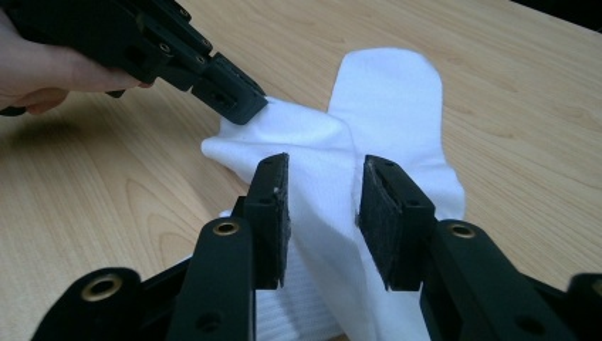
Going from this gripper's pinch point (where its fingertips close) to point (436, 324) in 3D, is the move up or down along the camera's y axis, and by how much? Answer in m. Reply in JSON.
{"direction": "down", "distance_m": 0.026}

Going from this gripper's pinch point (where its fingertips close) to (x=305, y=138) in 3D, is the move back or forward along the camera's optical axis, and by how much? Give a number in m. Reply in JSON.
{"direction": "forward", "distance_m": 0.068}

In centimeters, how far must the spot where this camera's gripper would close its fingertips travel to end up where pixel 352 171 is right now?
3.4

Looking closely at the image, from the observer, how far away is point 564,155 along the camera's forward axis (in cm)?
21.1

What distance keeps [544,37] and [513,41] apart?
0.04 m

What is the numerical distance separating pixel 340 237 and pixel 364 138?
4.24 inches

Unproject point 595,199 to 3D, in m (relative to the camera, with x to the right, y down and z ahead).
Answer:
(0.182, 0.017, 0.189)

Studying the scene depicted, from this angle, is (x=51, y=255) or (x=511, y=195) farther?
(x=511, y=195)

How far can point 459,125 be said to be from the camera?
0.23 m

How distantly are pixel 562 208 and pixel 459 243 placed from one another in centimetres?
17.0

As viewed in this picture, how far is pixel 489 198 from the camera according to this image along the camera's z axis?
7.33 inches

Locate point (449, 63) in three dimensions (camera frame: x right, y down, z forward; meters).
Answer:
(0.135, -0.098, 0.277)

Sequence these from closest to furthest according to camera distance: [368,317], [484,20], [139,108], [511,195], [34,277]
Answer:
[368,317]
[34,277]
[511,195]
[139,108]
[484,20]

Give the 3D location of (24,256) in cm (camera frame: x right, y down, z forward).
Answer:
(-13.7, 4.2, 15.3)

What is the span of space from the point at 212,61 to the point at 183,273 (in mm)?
128

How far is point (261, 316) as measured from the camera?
125 mm

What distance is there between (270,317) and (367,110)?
0.523 ft

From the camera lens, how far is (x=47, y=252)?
0.15 m

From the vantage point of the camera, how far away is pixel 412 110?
0.758 feet

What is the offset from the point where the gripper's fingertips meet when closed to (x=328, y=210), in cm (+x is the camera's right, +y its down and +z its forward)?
(0.2, 0.7, 1.0)

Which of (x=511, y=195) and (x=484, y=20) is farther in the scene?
(x=484, y=20)

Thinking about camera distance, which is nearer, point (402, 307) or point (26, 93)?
point (402, 307)

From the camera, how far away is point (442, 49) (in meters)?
0.29

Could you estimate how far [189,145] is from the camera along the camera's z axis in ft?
0.67

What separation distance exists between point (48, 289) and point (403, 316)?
16.0cm

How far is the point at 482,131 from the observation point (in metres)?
0.22

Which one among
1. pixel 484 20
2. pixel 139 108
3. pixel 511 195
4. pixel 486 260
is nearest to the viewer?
pixel 486 260
